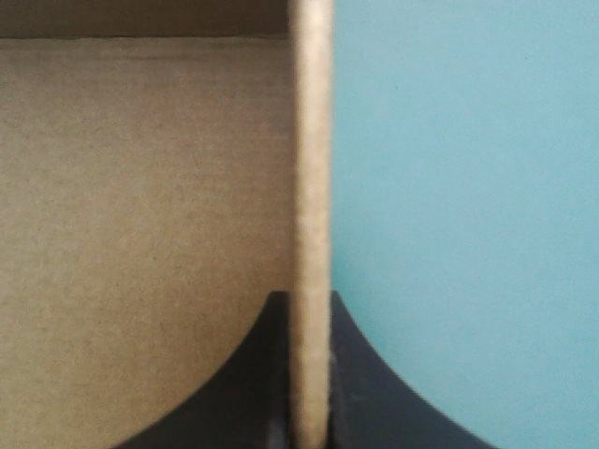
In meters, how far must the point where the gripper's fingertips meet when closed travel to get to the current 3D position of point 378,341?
0.247

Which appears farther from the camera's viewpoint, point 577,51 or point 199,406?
point 577,51

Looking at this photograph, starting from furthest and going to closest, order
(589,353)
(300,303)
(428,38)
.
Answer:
(428,38) > (589,353) > (300,303)

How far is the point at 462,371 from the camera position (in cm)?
34.2

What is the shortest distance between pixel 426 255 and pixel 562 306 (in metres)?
0.104

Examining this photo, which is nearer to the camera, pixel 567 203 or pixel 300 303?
pixel 300 303

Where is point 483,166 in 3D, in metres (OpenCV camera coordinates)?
(0.149, -0.029, 0.376)

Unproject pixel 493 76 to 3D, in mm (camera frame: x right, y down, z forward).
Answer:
(164, -107, 392)

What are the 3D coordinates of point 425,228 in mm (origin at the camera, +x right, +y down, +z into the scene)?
(101, 21, 368)

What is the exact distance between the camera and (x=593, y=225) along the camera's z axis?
0.359 meters

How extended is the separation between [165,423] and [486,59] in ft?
1.332

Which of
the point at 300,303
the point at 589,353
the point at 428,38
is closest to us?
the point at 300,303

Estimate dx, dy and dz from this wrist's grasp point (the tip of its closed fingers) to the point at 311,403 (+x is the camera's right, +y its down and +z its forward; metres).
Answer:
(0.001, -0.001, -0.050)

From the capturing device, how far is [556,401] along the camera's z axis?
0.333 meters

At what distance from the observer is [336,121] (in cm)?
39.3

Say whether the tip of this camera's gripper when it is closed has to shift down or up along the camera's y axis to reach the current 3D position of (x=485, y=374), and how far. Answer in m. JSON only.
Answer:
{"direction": "down", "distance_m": 0.093}

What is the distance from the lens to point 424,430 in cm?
6.4

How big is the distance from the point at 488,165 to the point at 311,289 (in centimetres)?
34.6

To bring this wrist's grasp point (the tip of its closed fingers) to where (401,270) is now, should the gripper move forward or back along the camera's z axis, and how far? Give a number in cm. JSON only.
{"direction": "forward", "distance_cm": 24.0}

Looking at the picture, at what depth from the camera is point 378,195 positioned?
14.83 inches

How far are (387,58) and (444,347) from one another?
0.242 meters

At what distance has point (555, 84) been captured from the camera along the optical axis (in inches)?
15.23

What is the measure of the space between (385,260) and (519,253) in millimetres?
103

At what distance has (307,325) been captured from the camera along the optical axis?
6.9cm

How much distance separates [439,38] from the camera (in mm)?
403

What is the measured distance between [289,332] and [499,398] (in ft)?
0.997

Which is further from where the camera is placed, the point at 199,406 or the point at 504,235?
the point at 504,235
